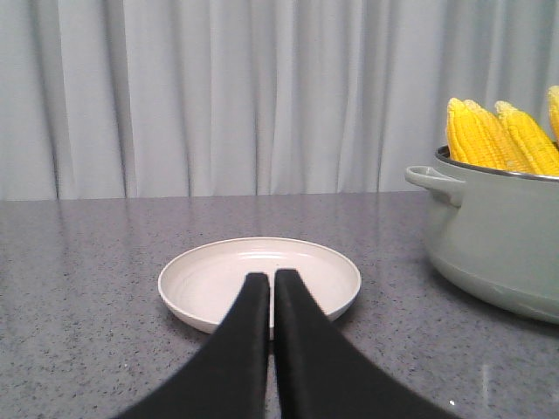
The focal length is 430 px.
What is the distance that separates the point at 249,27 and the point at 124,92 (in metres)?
0.26

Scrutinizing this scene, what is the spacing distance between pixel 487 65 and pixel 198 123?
549 mm

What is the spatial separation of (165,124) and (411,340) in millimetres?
586

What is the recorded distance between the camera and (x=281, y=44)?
76.9cm

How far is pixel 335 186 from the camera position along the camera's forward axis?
0.85 metres

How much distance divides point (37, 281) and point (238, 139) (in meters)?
0.43

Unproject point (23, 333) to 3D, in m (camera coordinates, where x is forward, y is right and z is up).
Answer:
(0.380, -0.213, -0.124)

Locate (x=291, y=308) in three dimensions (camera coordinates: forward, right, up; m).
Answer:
(0.095, 0.005, -0.026)

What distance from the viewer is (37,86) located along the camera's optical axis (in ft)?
2.55

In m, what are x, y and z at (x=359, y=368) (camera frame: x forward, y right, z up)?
(0.072, 0.015, -0.029)

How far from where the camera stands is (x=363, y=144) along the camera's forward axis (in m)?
0.83

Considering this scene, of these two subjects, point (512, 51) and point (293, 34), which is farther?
point (512, 51)

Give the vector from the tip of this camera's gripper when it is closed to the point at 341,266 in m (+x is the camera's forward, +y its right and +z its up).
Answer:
(0.333, 0.075, -0.049)

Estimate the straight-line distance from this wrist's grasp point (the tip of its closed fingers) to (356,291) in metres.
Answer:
0.29

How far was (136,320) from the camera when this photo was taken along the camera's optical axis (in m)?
0.40

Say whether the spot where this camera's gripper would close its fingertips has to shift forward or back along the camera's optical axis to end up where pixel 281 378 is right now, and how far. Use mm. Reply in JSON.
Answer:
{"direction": "back", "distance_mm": 22}

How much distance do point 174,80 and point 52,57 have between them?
21.5 centimetres

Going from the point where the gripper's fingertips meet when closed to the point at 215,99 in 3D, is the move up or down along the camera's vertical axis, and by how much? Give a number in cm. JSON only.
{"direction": "up", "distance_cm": 19.5}

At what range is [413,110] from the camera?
0.82m

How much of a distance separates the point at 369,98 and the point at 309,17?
0.602ft

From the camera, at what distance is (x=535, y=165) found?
18.52 inches

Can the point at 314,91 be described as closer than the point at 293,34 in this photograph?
No

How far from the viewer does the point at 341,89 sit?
807 millimetres

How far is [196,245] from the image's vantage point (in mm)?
576
